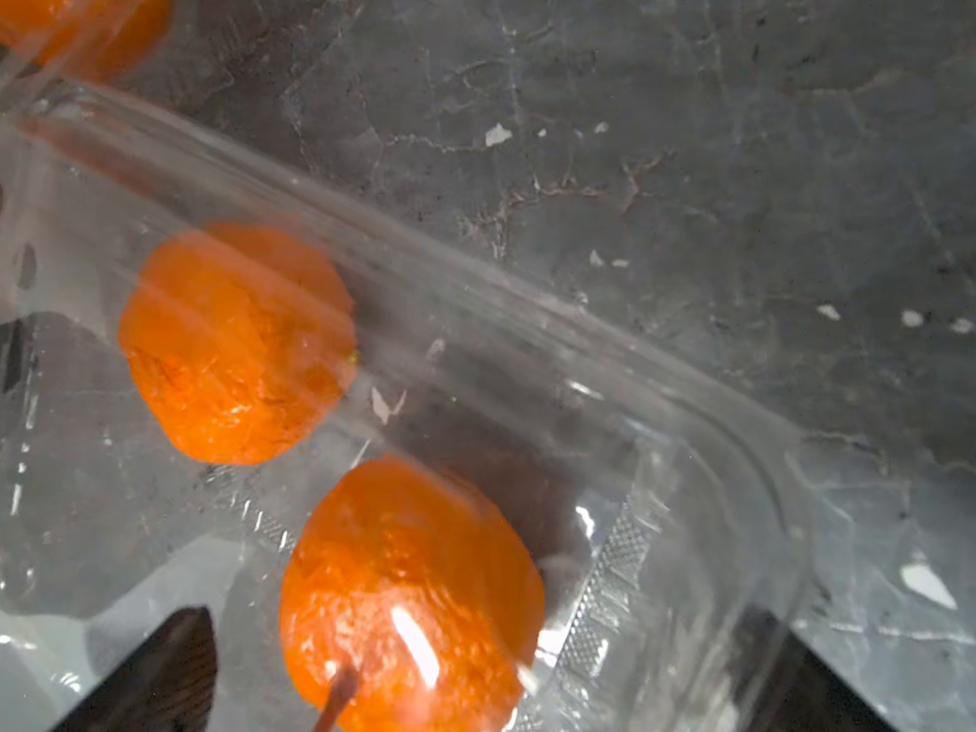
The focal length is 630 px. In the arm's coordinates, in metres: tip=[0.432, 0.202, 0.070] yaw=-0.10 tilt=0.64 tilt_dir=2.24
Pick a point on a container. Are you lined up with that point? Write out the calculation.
Container: pixel (636, 472)
Going straight down, the gripper lands at: (598, 514)
Gap right in the picture ~ 0.009 m
Gap up in the picture ~ 0.010 m
Picture right, in the arm's axes = (cos(yaw), sin(yaw)) = (cos(-0.10), sin(-0.10)) = (0.995, -0.100)
Picture up, in the arm's axes = (-sin(yaw), cos(yaw)) = (0.100, 0.995)
Move = gap right * picture right + gap up * picture up = 0.009 * (0.995, -0.100) + 0.010 * (0.100, 0.995) = (0.010, 0.009) m
Goal = tip + move = (0.432, 0.202) + (0.010, 0.009) = (0.442, 0.211) m
Length of the move = sqrt(0.010**2 + 0.009**2) = 0.013 m
Lined up (within 0.02 m)? 0.013 < 0.02, so yes
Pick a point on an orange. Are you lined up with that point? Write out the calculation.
Orange: pixel (412, 604)
Going straight down, the gripper lands at: (598, 514)
Gap right in the picture ~ -0.027 m
Gap up in the picture ~ -0.011 m
Picture right, in the arm's axes = (cos(yaw), sin(yaw)) = (cos(-0.10), sin(-0.10)) = (0.995, -0.100)
Picture up, in the arm's axes = (-sin(yaw), cos(yaw)) = (0.100, 0.995)
Move = gap right * picture right + gap up * picture up = -0.027 * (0.995, -0.100) + (-0.011) * (0.100, 0.995) = (-0.028, -0.008) m
Goal = tip + move = (0.432, 0.202) + (-0.028, -0.008) = (0.404, 0.194) m
Length of the move = sqrt((-0.028)**2 + (-0.008)**2) = 0.029 m
Lined up (within 0.02 m)? 0.029 >= 0.02, so no
